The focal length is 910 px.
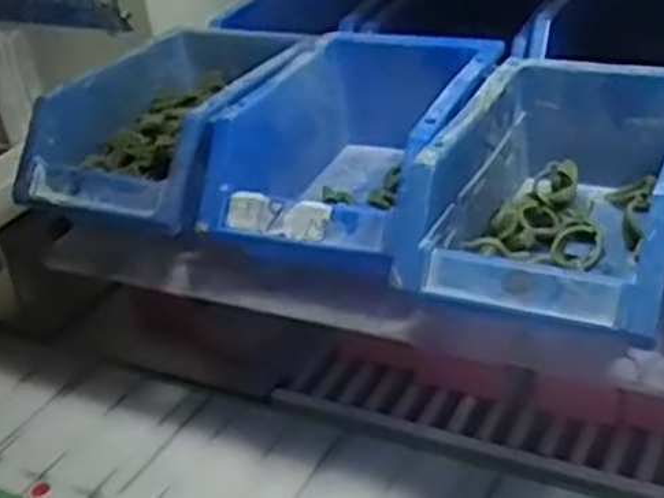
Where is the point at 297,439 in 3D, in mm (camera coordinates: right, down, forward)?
(-20, 112, 537)

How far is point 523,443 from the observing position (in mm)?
519

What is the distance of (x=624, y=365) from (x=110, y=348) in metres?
0.359

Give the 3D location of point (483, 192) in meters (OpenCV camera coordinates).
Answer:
(0.081, -0.030, 0.481)

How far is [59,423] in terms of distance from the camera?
57.0 cm

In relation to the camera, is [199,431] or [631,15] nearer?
[199,431]

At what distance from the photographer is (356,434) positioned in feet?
1.763

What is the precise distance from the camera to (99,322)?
0.656 meters

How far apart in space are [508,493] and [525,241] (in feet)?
0.440

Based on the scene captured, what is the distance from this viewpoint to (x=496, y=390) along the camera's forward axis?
0.561m

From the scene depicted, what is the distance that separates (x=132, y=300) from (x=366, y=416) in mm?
202

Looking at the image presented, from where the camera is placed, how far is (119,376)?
0.604 m

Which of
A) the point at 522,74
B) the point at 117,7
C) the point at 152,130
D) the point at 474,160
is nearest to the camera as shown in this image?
the point at 474,160

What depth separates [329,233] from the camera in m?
0.465

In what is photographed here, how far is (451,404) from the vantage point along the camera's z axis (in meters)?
0.559

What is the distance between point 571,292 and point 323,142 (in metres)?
0.243

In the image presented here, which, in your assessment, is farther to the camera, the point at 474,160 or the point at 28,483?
the point at 28,483

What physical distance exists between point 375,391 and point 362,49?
0.221 m

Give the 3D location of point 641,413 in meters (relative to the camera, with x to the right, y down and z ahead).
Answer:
(0.177, 0.095, 0.515)

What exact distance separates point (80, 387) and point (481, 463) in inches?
10.46

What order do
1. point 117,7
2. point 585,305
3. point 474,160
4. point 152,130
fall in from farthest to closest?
point 117,7, point 152,130, point 474,160, point 585,305

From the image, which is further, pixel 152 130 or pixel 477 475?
pixel 152 130

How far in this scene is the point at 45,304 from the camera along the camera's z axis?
0.685 meters
